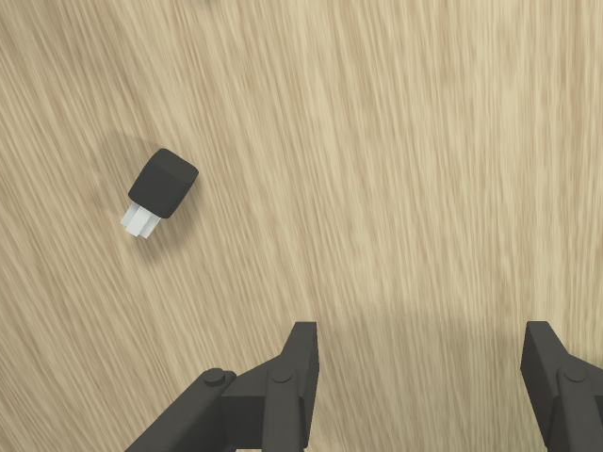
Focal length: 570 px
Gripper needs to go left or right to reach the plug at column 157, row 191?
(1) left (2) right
(1) left

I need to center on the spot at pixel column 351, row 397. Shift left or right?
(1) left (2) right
(1) left

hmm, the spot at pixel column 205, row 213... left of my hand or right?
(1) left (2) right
(1) left

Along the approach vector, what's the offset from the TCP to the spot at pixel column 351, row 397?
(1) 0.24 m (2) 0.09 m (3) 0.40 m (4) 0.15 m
(2) 0.09 m

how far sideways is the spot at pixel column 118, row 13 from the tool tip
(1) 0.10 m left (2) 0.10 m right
(1) 0.10 m left

